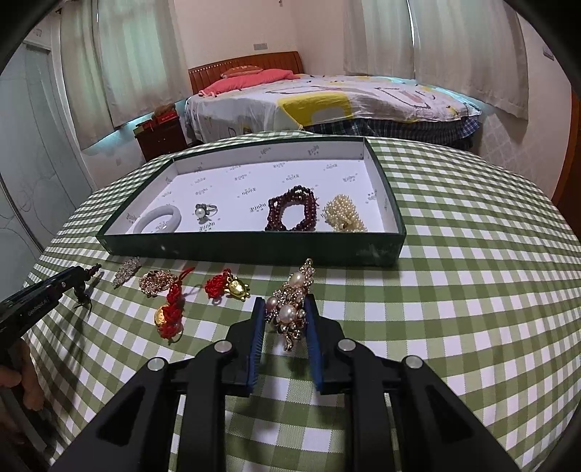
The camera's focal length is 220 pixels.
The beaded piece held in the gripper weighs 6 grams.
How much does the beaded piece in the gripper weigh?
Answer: 6 grams
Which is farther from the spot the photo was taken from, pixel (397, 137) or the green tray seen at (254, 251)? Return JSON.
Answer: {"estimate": "pixel (397, 137)"}
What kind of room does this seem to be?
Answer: It looks like a bedroom, with a bed by the curtained windows.
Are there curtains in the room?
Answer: Yes, there are pale curtains hanging at the back.
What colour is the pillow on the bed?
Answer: The pillow is red.
